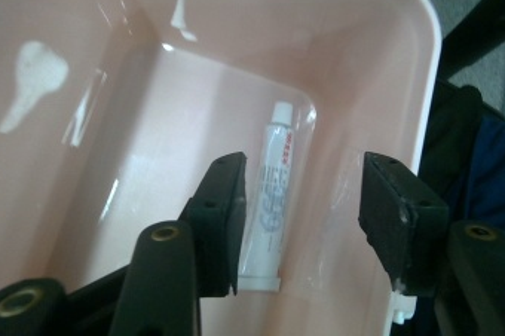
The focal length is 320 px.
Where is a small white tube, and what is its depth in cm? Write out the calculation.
Location: (259, 278)
Edge pixels: (258, 289), (276, 103)
Apparent size = √((276 - 258)² + (289 - 103)²) = 187 px
True size ≈ 13.1 cm
Distance = focal length · true size / apparent size = 320 · 13.1 / 187 = 22.4 cm
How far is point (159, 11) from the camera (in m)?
0.190
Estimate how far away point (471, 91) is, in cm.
33.3
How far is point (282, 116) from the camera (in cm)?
23.8
